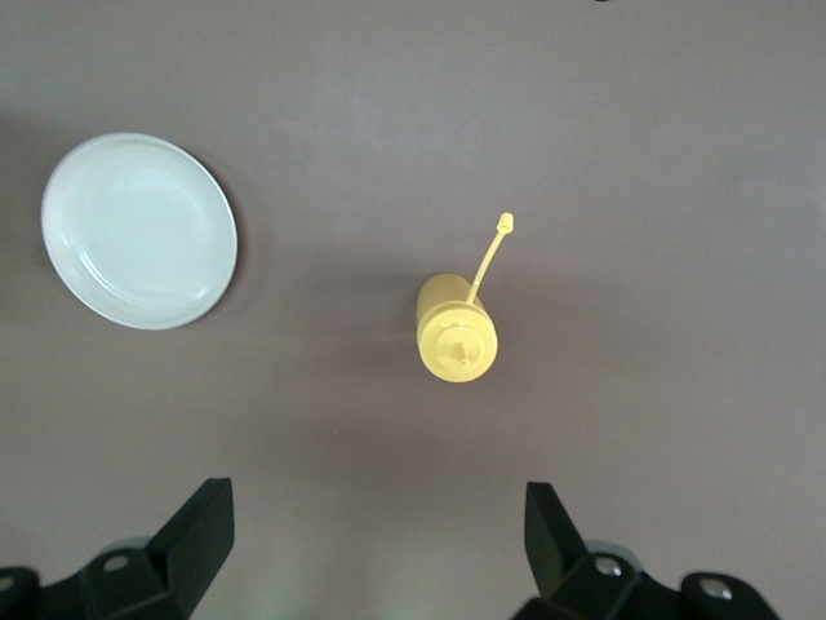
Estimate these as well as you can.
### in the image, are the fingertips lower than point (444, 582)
no

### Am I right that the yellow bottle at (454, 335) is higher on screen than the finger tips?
yes

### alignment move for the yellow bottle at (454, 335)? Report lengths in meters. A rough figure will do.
0.04 to the right, 0.02 up

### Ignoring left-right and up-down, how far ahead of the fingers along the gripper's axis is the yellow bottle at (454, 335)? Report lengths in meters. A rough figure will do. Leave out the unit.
0.23

